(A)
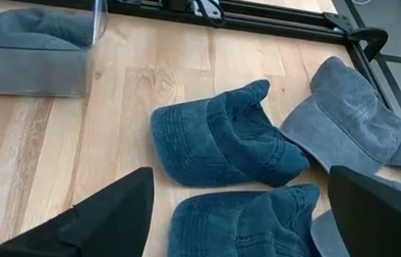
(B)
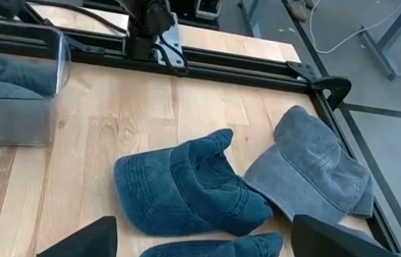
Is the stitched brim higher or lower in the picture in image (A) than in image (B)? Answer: higher
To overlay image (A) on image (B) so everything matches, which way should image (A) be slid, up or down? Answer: down
